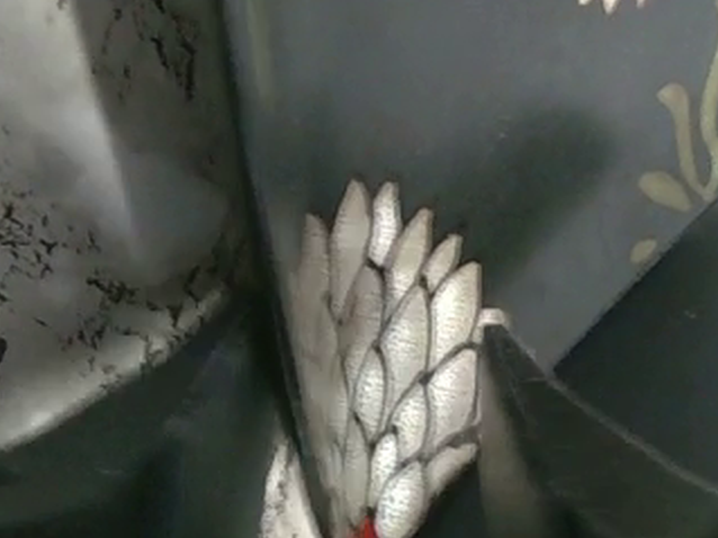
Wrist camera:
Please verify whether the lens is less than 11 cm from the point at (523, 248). No.
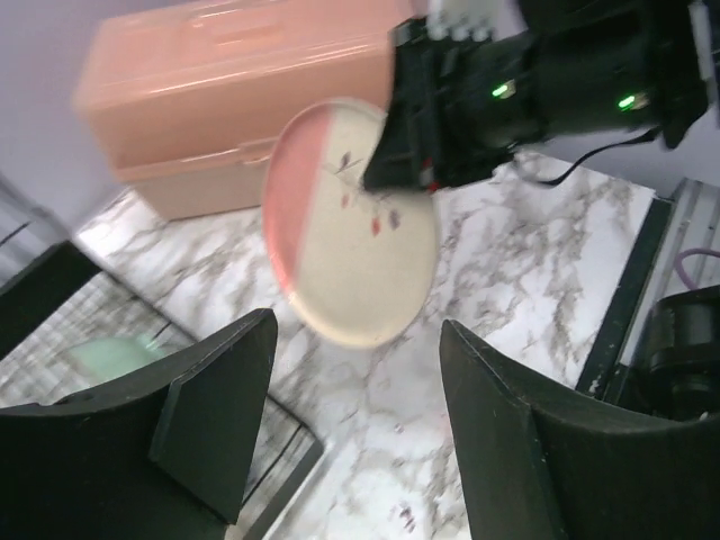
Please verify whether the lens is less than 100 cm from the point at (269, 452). Yes.
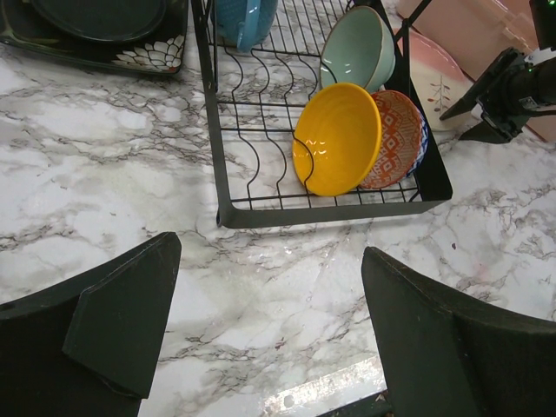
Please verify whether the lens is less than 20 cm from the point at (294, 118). No.
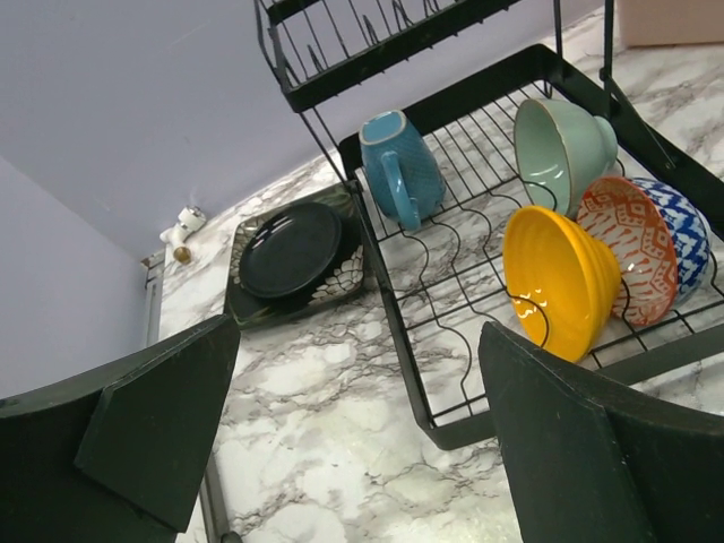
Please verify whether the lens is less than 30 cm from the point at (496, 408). Yes.
